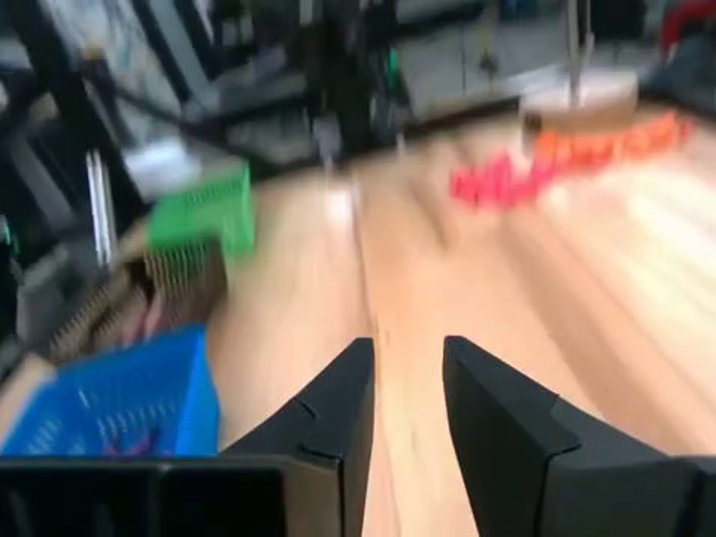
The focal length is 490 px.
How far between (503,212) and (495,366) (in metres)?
0.388

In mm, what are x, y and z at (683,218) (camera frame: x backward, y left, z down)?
(-367, -253, -39)

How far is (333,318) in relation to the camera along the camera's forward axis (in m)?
0.383

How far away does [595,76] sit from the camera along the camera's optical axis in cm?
61.7

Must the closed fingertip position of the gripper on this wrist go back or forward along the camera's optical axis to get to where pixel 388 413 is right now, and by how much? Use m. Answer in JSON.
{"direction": "forward", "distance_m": 0.174}

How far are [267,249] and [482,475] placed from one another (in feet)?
1.512

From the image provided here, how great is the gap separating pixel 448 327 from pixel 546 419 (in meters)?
0.272

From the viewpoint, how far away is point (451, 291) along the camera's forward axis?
0.370 metres

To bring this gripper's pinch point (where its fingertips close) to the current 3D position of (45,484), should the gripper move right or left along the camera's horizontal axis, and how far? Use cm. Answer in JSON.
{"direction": "left", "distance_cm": 3.6}

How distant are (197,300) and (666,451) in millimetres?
336

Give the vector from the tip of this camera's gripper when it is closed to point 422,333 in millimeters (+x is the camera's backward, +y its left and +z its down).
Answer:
(-228, -32, 26)

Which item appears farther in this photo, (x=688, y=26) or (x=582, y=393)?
(x=688, y=26)

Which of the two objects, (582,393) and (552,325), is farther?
(552,325)

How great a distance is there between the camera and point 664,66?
0.579 m

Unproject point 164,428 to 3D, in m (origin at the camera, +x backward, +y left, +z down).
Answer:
(-0.322, 0.128, 0.106)

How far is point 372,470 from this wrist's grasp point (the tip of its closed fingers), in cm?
16.8

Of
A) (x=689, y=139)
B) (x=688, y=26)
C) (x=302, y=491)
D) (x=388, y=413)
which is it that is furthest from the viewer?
(x=688, y=26)

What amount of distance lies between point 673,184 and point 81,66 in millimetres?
698

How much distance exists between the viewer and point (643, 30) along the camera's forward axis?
368.3 centimetres

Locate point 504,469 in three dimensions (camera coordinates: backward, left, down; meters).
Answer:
(-0.072, -0.022, 0.030)

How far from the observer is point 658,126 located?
0.498 metres

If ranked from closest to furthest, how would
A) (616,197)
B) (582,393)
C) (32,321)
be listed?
(582,393)
(616,197)
(32,321)

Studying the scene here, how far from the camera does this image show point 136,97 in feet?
2.223

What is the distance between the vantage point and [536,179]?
476mm

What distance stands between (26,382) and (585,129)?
63.1 cm

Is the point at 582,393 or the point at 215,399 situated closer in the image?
the point at 582,393

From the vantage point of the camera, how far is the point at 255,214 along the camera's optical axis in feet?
2.055
